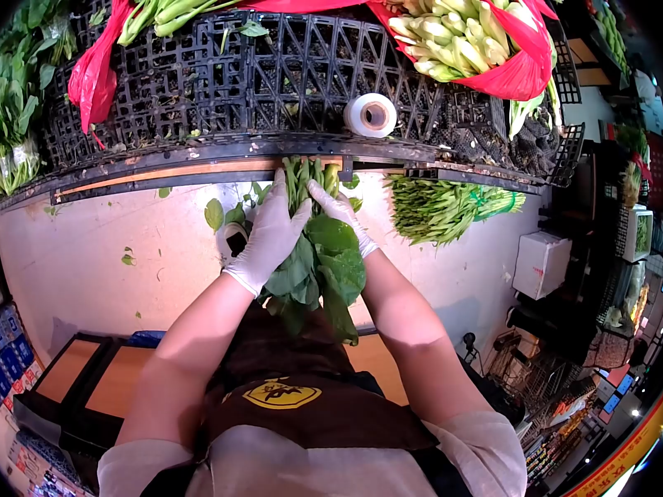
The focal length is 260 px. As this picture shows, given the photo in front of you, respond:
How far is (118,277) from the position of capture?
94.2 cm

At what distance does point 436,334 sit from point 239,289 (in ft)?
0.867

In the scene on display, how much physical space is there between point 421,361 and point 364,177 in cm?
99.9

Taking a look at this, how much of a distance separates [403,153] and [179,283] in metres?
1.130

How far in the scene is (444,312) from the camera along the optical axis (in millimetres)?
1646

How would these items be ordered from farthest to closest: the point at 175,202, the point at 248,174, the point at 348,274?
the point at 175,202
the point at 248,174
the point at 348,274

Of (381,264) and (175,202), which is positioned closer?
(381,264)

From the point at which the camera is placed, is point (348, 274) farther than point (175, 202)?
No

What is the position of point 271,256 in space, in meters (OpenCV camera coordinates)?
(-0.079, 0.010, 0.326)

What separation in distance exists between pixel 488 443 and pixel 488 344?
7.148 ft

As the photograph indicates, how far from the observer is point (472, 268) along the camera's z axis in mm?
1513

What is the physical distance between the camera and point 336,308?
35.5 cm

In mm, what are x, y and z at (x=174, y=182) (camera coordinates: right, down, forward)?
(-353, -150, 486)

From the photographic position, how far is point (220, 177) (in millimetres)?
512

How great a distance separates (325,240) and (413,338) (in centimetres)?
18.3

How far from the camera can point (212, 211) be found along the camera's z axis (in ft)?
3.378

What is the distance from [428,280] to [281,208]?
1.324 m

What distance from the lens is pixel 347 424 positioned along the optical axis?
18.7cm

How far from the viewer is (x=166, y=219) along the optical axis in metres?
0.969

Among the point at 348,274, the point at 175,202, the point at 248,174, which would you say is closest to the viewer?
the point at 348,274

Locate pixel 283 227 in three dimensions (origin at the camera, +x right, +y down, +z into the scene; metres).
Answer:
(-0.063, -0.028, 0.331)

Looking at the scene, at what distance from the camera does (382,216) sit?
1242mm
